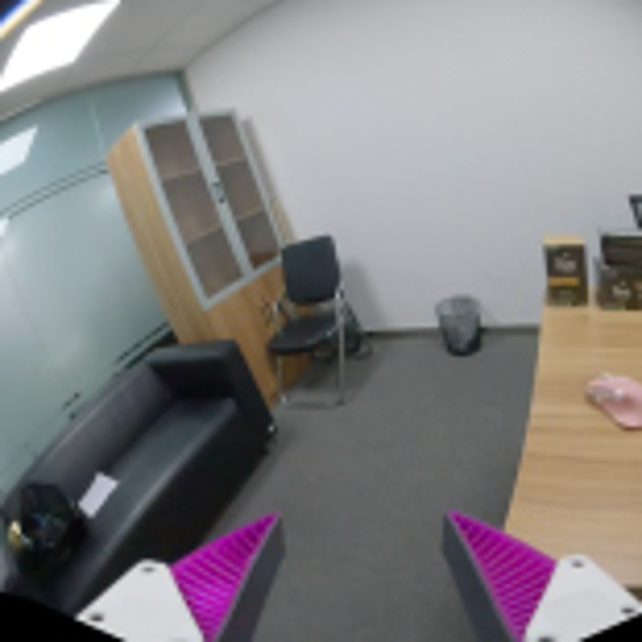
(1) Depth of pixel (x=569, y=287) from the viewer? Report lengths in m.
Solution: 0.654 m
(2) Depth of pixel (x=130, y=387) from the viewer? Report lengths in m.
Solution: 1.690 m
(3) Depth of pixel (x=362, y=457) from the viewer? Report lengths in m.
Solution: 1.507 m
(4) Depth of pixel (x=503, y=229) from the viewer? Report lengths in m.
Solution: 1.781 m
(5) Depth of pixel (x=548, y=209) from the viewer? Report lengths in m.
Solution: 1.584 m
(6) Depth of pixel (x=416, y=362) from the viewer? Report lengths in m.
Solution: 2.080 m
